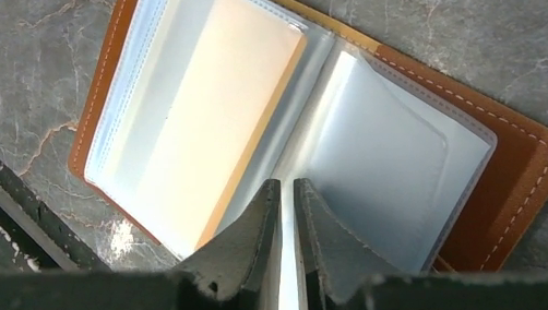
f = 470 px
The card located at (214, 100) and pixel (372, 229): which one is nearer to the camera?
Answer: Pretty sure it's pixel (372, 229).
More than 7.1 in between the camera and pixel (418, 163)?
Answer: no
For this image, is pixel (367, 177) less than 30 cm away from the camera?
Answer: yes
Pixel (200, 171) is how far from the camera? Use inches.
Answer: Approximately 6.7 in.
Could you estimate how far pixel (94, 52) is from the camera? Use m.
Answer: Roughly 0.226 m.
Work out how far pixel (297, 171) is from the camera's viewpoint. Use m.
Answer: The camera is 0.151 m from pixel (297, 171).
